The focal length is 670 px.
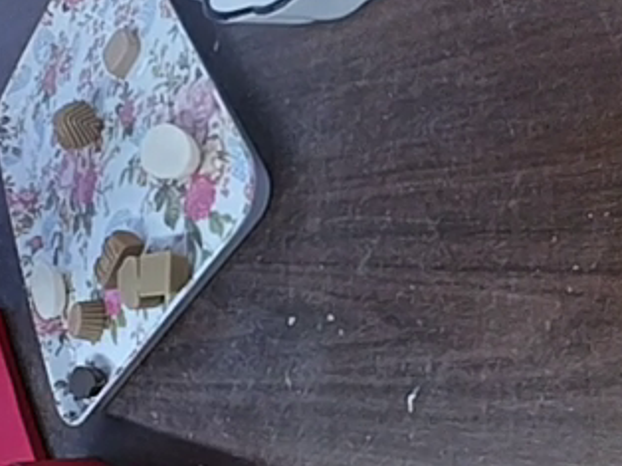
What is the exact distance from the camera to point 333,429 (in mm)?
256

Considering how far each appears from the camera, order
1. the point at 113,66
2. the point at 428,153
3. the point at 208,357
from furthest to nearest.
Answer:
1. the point at 113,66
2. the point at 208,357
3. the point at 428,153

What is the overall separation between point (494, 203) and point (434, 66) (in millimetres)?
59

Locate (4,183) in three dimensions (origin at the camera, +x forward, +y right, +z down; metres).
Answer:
(0.479, -0.234, -0.038)

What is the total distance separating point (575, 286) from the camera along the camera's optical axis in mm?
197

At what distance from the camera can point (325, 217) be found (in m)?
0.27

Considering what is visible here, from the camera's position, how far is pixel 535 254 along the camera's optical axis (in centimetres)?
20.8

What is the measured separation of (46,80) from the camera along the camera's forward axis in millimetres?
478

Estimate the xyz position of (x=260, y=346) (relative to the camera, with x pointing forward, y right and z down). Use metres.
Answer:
(0.289, -0.022, 0.049)

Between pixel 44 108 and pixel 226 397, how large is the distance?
0.29 metres

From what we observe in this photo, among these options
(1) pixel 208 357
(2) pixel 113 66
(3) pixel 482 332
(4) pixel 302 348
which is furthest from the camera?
(2) pixel 113 66

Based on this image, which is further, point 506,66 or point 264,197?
point 264,197

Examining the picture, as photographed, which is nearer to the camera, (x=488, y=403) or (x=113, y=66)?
(x=488, y=403)

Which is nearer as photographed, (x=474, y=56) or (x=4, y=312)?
(x=474, y=56)

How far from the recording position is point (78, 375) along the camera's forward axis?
370 mm

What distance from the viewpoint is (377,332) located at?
24.8cm

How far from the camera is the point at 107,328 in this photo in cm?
37.3

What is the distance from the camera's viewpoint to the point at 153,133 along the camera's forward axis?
0.33 meters

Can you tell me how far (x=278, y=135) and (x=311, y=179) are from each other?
3.1 cm

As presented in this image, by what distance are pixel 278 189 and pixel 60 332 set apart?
204 mm

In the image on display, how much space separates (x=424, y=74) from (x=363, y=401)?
125 mm

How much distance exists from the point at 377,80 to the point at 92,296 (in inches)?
8.90

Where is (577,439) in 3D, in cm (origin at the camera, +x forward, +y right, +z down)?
(18.9, 8.2, 6.3)
